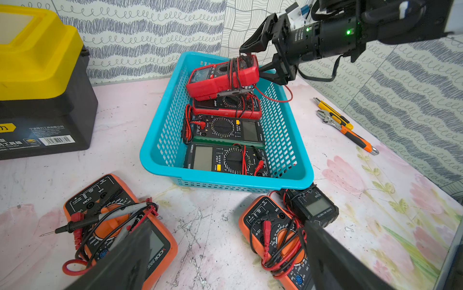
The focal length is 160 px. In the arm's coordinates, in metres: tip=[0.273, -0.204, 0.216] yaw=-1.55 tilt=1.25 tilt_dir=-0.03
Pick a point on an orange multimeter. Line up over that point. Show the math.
Orange multimeter: at (84, 202)
Where the gripper would land: (207, 279)
Error right in the picture ~ -0.190 m
Error up in the picture ~ 0.076 m
Picture right, in the arm's axes = (cos(yaw), sin(yaw)) = (cos(-1.55), sin(-1.55)) = (0.021, -1.000)
Picture up, in the arm's axes = (-sin(yaw), cos(yaw)) = (1.000, 0.021)
Move = error right * picture right + error up * picture up = -0.190 * (0.021, -1.000) + 0.076 * (1.000, 0.021) = (0.072, 0.192) m
Goal = tip + move = (0.273, -0.204) + (0.072, 0.192) = (0.345, -0.012) m
Distance to move = sqrt(0.072**2 + 0.192**2) = 0.205 m
Lined up before the move (within 0.02 m)? 0.205 >= 0.02, so no
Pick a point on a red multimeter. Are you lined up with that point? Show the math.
Red multimeter: at (209, 79)
Where the gripper would land: (207, 279)
Error right in the picture ~ -0.030 m
Error up in the picture ~ 0.319 m
Picture right, in the arm's axes = (cos(yaw), sin(yaw)) = (cos(-1.55), sin(-1.55)) = (0.021, -1.000)
Picture up, in the arm's axes = (-sin(yaw), cos(yaw)) = (1.000, 0.021)
Move = error right * picture right + error up * picture up = -0.030 * (0.021, -1.000) + 0.319 * (1.000, 0.021) = (0.318, 0.037) m
Goal = tip + move = (0.273, -0.204) + (0.318, 0.037) = (0.591, -0.167) m
Distance to move = sqrt(0.318**2 + 0.037**2) = 0.320 m
Lined up (within 0.02 m)? 0.320 >= 0.02, so no
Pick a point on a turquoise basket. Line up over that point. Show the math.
Turquoise basket: at (163, 152)
Where the gripper would land: (207, 279)
Error right in the picture ~ -0.092 m
Error up in the picture ~ 0.146 m
Picture right, in the arm's axes = (cos(yaw), sin(yaw)) = (cos(-1.55), sin(-1.55)) = (0.021, -1.000)
Picture up, in the arm's axes = (-sin(yaw), cos(yaw)) = (1.000, 0.021)
Move = error right * picture right + error up * picture up = -0.092 * (0.021, -1.000) + 0.146 * (1.000, 0.021) = (0.144, 0.095) m
Goal = tip + move = (0.273, -0.204) + (0.144, 0.095) = (0.417, -0.109) m
Distance to move = sqrt(0.144**2 + 0.095**2) = 0.173 m
Lined up before the move (within 0.02 m)? 0.173 >= 0.02, so no
